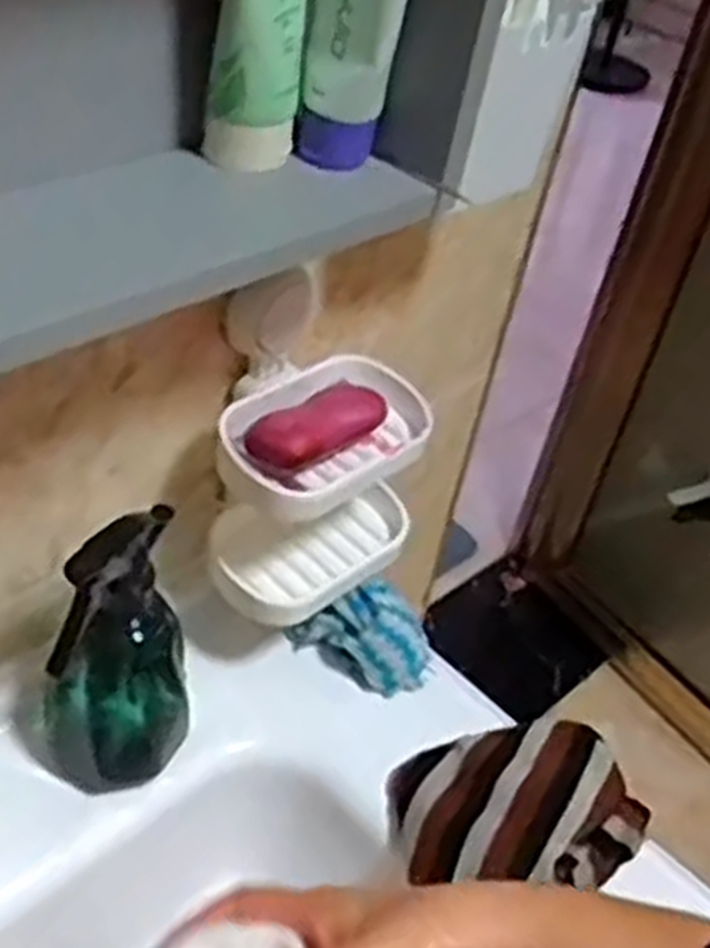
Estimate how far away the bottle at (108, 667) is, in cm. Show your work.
Edge pixels: (110, 523), (132, 788)
Actual size ≈ 15.1 cm
Size in pixels = √((132 − 110)² + (788 − 523)²) = 266 px
Focal length ≈ 1080 px
Depth = focal length × actual size ÷ size in pixels = 1080 × 15.1 ÷ 266 = 61.3 cm
